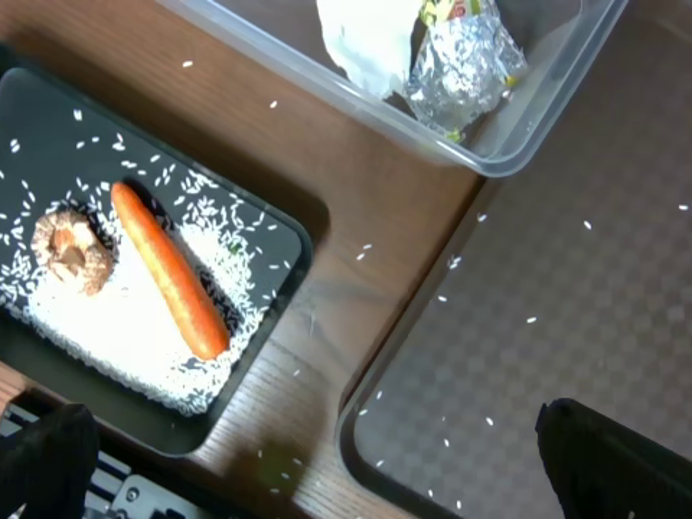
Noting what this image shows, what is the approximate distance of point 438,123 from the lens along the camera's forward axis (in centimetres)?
33.3

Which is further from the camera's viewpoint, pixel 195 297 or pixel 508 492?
pixel 508 492

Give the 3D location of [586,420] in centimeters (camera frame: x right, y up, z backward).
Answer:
(4.2, -2.8, -8.4)

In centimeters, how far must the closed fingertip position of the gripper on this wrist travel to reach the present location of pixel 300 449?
28.8

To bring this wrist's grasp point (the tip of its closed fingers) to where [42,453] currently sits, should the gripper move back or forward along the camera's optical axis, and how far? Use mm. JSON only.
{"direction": "back", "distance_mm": 20}

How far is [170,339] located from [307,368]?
105 millimetres

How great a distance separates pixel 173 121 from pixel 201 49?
0.054m

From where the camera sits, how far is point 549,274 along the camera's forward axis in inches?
13.81

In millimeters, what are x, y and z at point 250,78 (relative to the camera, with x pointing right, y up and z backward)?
(-69, 129, -329)

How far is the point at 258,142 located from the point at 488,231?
0.583 feet

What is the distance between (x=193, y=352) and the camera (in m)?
0.330

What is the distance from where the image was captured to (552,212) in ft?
1.135

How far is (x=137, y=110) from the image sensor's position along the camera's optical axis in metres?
0.328

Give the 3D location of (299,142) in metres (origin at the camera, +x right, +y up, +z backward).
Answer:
(-0.034, 0.085, -0.336)

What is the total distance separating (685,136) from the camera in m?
0.344

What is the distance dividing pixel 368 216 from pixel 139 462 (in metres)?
0.253

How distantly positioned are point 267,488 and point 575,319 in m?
0.267

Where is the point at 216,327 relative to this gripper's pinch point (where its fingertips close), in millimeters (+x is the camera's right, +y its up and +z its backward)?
(-85, -15, -232)

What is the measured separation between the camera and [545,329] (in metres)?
0.355

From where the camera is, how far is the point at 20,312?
337 mm

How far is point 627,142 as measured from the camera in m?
0.343

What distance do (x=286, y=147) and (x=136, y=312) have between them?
6.49 inches

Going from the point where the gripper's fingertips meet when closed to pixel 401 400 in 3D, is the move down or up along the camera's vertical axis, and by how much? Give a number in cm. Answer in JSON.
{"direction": "down", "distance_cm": 7.2}

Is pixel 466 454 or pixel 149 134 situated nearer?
pixel 149 134
